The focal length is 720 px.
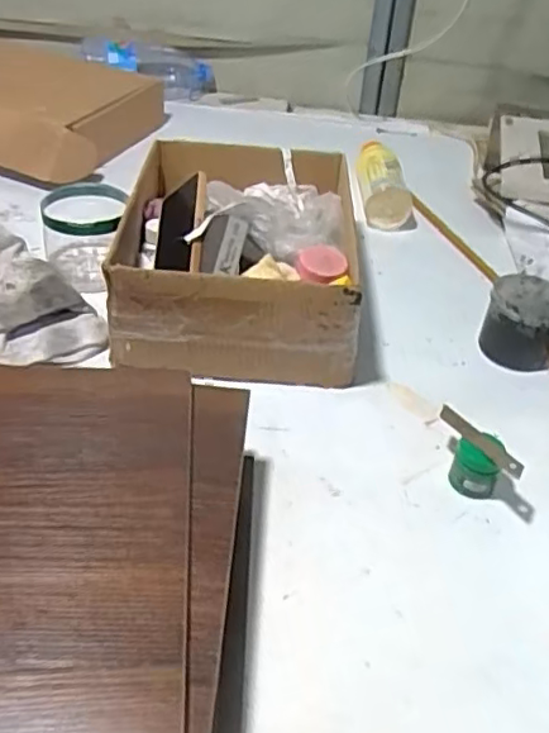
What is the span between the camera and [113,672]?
1.287 feet

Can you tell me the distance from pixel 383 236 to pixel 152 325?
428mm

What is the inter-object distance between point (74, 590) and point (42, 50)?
4.450ft

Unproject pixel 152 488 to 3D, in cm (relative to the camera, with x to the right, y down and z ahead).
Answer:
(-8.2, 8.1, 49.0)

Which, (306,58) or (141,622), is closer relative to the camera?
(141,622)

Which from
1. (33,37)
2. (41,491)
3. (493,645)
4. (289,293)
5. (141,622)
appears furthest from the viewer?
(33,37)

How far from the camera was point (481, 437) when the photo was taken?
0.645 meters

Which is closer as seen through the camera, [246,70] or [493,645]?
[493,645]

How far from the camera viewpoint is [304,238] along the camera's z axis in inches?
30.96

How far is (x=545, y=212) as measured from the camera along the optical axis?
3.342 ft

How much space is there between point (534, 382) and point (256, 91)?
88.2cm

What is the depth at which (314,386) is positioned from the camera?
75.2cm

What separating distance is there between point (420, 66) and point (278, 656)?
113.1cm

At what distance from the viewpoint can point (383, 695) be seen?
503 millimetres

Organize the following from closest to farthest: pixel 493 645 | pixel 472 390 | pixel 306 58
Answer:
1. pixel 493 645
2. pixel 472 390
3. pixel 306 58

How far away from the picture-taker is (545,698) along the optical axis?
512mm

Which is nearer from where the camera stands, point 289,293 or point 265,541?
point 265,541

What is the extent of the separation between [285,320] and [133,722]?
1.282ft

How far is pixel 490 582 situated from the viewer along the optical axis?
0.581 m

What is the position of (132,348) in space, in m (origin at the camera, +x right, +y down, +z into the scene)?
(-0.145, -0.019, 0.728)

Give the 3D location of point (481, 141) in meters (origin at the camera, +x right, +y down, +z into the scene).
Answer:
(0.364, -0.397, 1.241)

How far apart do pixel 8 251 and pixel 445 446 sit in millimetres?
576

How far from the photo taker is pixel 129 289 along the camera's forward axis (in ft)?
2.214
